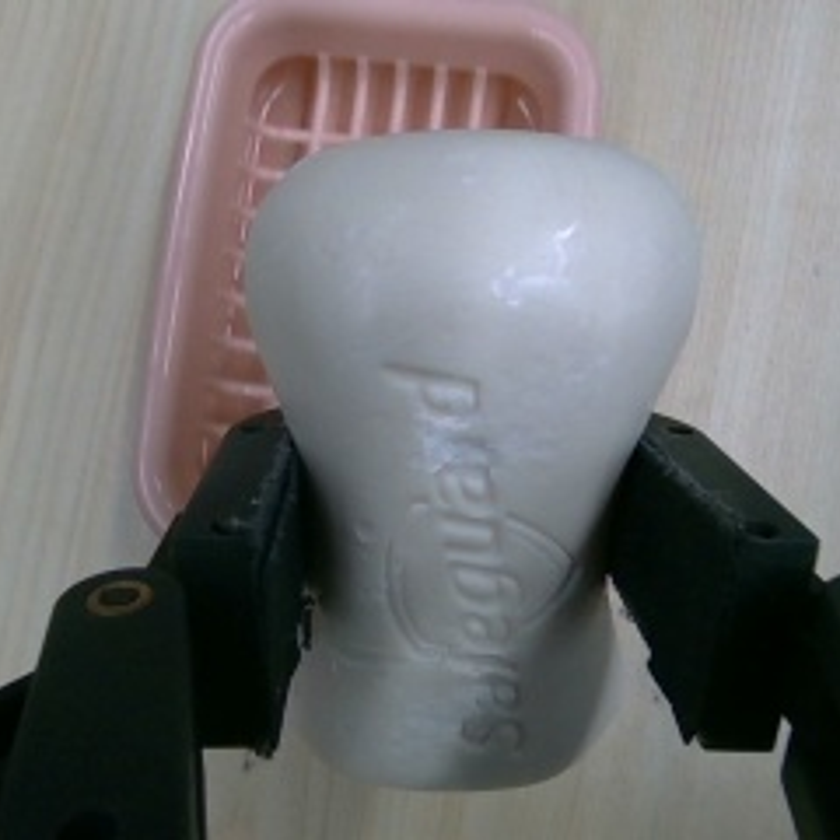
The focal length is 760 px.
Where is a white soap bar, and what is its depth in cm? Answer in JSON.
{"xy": [470, 257], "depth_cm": 7.3}
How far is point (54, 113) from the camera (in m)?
0.197
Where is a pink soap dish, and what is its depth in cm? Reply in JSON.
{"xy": [323, 71], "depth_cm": 16.7}
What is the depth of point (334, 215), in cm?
7.7
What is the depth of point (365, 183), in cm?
7.8
